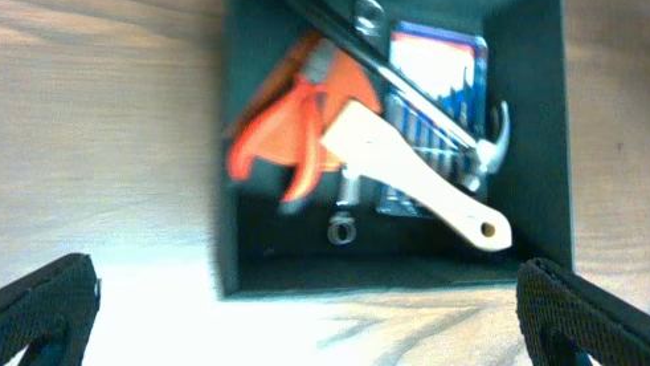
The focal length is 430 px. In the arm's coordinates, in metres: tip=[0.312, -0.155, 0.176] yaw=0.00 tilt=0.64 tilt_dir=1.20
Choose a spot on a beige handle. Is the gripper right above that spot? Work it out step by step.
Beige handle: at (363, 139)
Spot straight below the gripper: (230, 218)
Gap right in the picture ≈ 0.076 m
Gap up in the picture ≈ 0.049 m
Picture right, in the arm's axes = (cos(yaw), sin(yaw)) = (cos(0.00), sin(0.00)) = (1.000, 0.000)
Picture up, in the arm's axes = (-sin(yaw), cos(yaw)) = (0.000, 1.000)
Move = gap right × picture right + gap up × picture up = 0.076 × (1.000, 0.000) + 0.049 × (0.000, 1.000) = (0.076, 0.049) m
Goal = tip + move = (0.312, -0.155) + (0.076, 0.049) = (0.388, -0.106) m
Distance to move = √(0.076² + 0.049²) = 0.090 m
Lined up (within 0.02 m)? 0.090 ≥ 0.02, so no
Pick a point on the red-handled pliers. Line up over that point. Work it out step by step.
Red-handled pliers: at (298, 101)
Spot straight below the gripper: (230, 218)
Gap right in the picture ≈ 0.036 m
Gap up in the picture ≈ 0.071 m
Picture right, in the arm's axes = (cos(yaw), sin(yaw)) = (cos(0.00), sin(0.00)) = (1.000, 0.000)
Picture up, in the arm's axes = (-sin(yaw), cos(yaw)) = (0.000, 1.000)
Move = gap right × picture right + gap up × picture up = 0.036 × (1.000, 0.000) + 0.071 × (0.000, 1.000) = (0.036, 0.071) m
Goal = tip + move = (0.312, -0.155) + (0.036, 0.071) = (0.348, -0.084) m
Distance to move = √(0.036² + 0.071²) = 0.080 m
Lined up before moving (within 0.02 m)? 0.080 ≥ 0.02, so no
